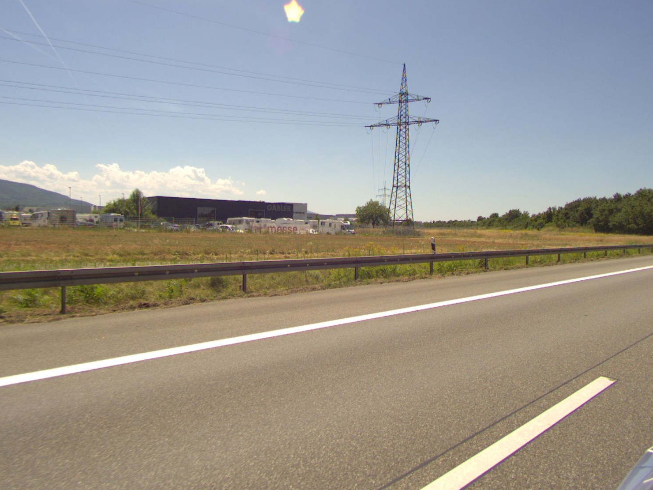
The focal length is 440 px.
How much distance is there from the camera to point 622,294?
10791 mm

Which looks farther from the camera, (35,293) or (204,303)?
(35,293)

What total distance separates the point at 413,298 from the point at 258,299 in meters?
3.49

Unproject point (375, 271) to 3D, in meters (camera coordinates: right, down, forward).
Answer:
(1.86, 0.94, 16.72)

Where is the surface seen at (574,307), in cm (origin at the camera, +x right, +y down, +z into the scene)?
(491, 119, 892)

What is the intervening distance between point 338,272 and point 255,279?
2907 mm

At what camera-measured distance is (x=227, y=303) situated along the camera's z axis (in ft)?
29.8

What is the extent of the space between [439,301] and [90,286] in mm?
7867

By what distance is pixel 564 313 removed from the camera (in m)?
8.16

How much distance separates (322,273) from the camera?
1586cm

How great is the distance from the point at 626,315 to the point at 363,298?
488 centimetres

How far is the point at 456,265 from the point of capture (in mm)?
19955

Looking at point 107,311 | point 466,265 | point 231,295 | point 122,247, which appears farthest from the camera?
point 466,265

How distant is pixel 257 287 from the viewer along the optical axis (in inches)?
456

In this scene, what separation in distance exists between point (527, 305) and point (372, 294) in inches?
130

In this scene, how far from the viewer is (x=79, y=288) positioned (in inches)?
382

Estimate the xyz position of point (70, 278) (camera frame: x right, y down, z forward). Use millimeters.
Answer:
(-4821, 607, 8083)

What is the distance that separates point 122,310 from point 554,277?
13.0 meters

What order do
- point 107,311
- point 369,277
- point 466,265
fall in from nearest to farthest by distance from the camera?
point 107,311 → point 369,277 → point 466,265

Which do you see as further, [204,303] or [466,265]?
[466,265]

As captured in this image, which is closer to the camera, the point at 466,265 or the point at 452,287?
the point at 452,287

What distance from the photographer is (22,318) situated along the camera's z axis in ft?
23.4

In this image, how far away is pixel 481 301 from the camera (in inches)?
378
